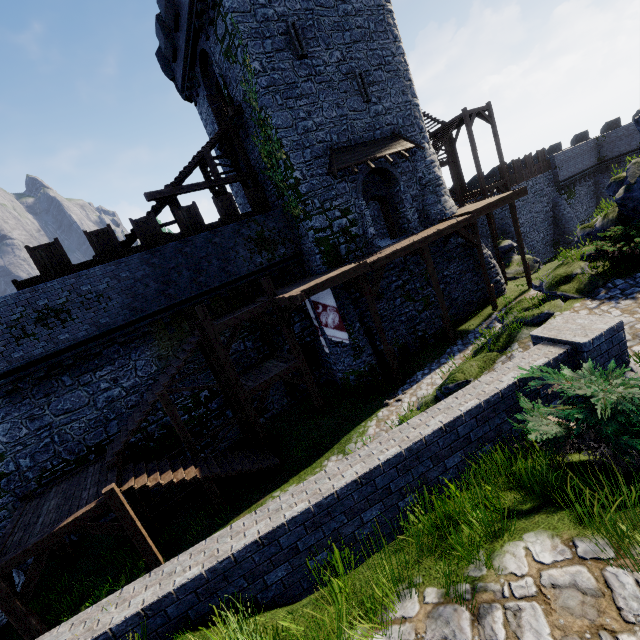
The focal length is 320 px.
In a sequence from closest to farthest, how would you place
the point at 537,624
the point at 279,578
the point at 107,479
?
the point at 537,624 → the point at 279,578 → the point at 107,479

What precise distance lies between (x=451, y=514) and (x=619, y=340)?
4316 millimetres

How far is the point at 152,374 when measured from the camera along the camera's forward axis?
14.8 metres

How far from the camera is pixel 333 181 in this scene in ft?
54.5

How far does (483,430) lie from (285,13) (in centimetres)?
1957

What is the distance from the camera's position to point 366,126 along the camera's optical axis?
17.4 meters

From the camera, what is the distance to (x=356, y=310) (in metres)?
16.7

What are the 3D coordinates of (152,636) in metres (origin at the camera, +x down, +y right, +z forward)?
(3.83, -2.03, 3.87)

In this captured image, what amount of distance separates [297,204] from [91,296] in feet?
33.1

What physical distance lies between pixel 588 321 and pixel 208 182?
17195 mm

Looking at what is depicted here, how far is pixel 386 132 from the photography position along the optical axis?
1798cm

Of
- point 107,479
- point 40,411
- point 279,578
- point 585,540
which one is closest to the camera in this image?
point 585,540

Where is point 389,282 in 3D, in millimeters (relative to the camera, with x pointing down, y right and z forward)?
(-2078, 3852, 17734)

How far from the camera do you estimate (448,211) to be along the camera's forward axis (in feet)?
64.1

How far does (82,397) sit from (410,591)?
594 inches

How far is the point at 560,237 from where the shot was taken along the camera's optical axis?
104 feet

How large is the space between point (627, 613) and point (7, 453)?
1763 cm

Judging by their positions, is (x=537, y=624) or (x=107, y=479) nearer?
(x=537, y=624)

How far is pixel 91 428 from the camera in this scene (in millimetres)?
13648

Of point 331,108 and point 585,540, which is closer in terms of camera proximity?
point 585,540

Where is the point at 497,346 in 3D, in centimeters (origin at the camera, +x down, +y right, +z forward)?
(94, 627, 1130)

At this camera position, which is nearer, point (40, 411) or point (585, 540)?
point (585, 540)

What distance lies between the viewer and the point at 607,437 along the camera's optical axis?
373 centimetres
